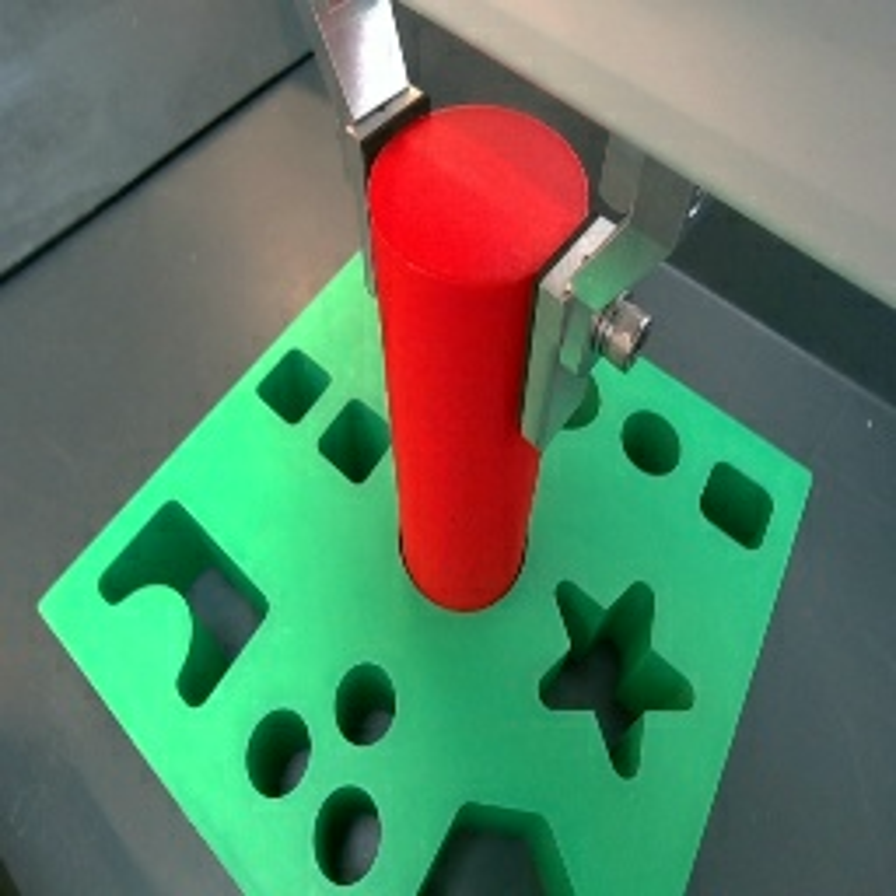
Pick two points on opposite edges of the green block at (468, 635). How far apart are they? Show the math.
Physical size ≈ 24.6 cm
Edge pixels: (121, 511), (734, 730)
Size in pixels = √((734 − 121)² + (730 − 511)²) = 651 px
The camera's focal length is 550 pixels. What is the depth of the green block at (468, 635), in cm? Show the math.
Depth = focal length × physical size ÷ size in pixels = 550 × 24.6 ÷ 651 = 20.8 cm
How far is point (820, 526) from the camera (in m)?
0.28
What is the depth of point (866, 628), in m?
0.26
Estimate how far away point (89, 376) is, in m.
0.33
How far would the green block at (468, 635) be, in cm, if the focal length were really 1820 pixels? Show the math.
Depth = focal length × physical size ÷ size in pixels = 1820 × 24.6 ÷ 651 = 68.8 cm
